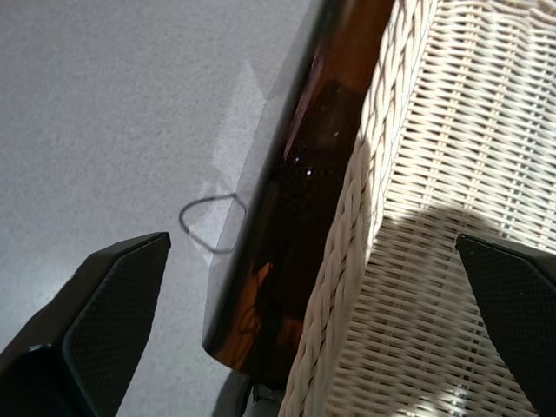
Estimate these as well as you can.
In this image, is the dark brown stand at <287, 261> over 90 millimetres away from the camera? yes
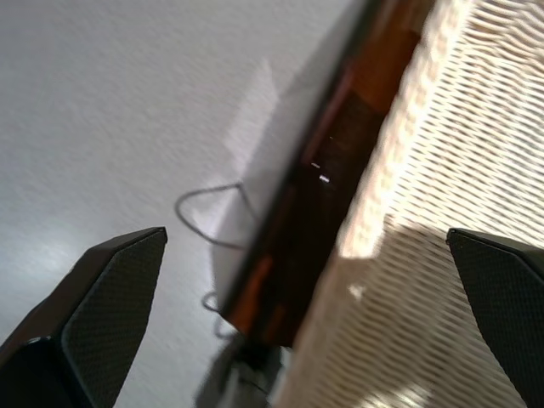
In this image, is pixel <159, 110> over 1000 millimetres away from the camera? no
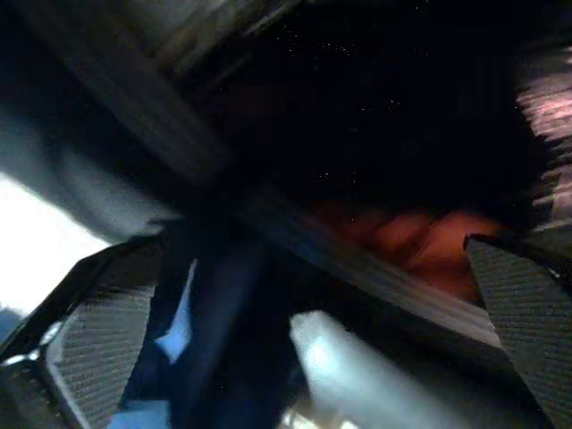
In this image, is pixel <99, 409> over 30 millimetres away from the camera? yes
